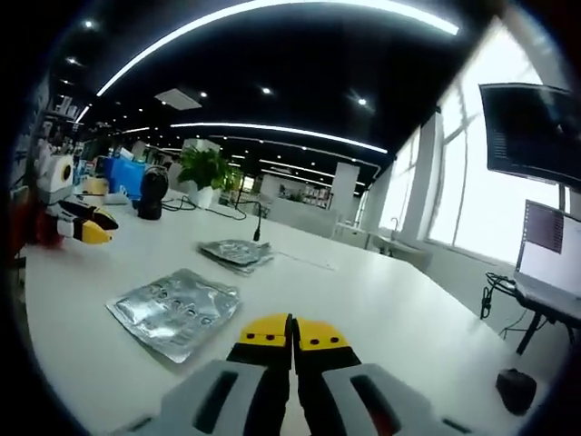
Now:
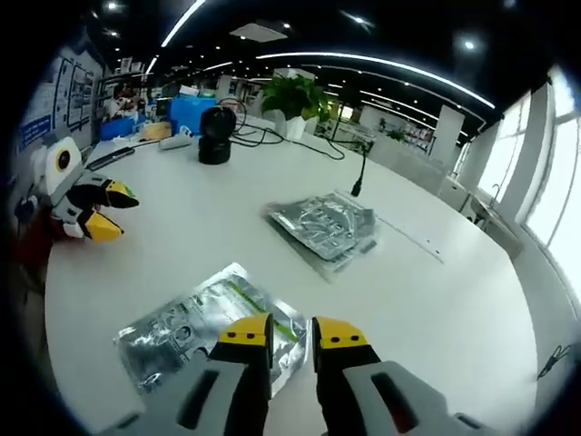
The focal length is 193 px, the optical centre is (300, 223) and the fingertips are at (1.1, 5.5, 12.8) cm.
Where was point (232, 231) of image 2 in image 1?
[177, 255]
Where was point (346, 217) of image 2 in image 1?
[251, 247]
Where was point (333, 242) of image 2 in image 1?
[245, 257]
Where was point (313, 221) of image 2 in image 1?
[229, 249]
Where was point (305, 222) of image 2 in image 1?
[224, 250]
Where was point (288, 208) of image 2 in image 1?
[211, 244]
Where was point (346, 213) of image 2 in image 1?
[251, 247]
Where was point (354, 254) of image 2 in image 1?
[259, 263]
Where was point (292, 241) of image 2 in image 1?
[218, 259]
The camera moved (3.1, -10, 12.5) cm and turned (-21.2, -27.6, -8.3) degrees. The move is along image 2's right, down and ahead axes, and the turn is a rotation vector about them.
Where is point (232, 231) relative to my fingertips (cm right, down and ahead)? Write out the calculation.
In image 1: (177, 255)
Lens distortion: too large to triangulate
Estimated depth ≈ 24.4 cm
Right of the camera ≈ -8.9 cm
Down from the camera ≈ 1.0 cm
From the fingertips = (right, down, depth) - fingertips = (-8.9, 1.0, 24.4) - (1.1, 5.5, 12.8) = (-10.0, -4.5, 11.6) cm
Between the fingers? no
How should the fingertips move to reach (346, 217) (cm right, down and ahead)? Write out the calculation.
In image 1: (251, 247)
Lens distortion: small
Without the rotation = (251, 247) rotated by (21.2, 27.6, 8.3) degrees = (349, 173)
Disparity in y = 173 - 217 = -44 px
Pixels from centre = 173 - 223 = -50 px
Depth = (focal length * move down - pixels from centre * move ahead) / disparity = (193 * (-10) - (-50) * 12.5) / (-44) = (-1930 - (-625)) / (-44) = -1305 / (-44) = 29.7 cm
Right of the camera ≈ 7.2 cm
Down from the camera ≈ -1.0 cm
From the fingertips = (right, down, depth) - fingertips = (7.2, -1.0, 29.7) - (1.1, 5.5, 12.8) = (6.1, -6.5, 16.9) cm
Between the fingers? no
